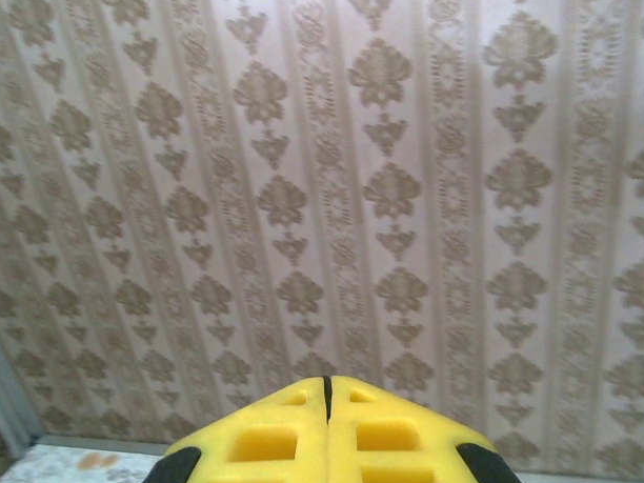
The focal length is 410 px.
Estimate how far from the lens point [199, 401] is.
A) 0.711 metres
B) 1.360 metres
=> A
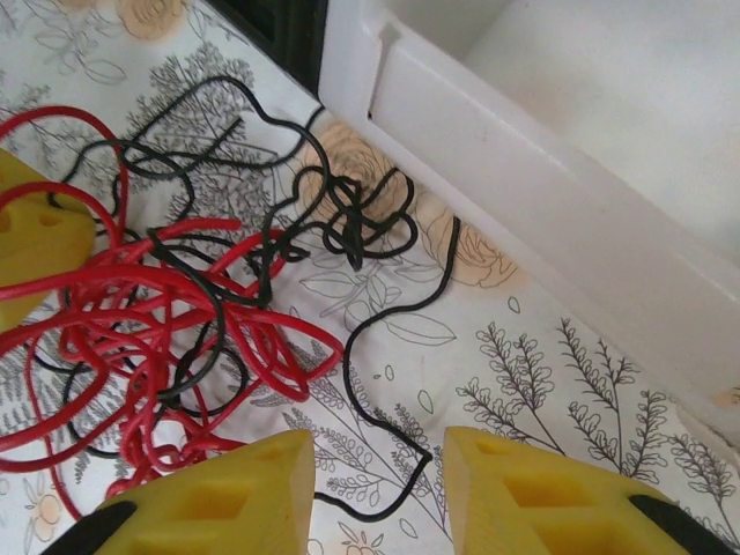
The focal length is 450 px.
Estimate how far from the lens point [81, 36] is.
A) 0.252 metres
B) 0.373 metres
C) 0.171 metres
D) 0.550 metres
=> C
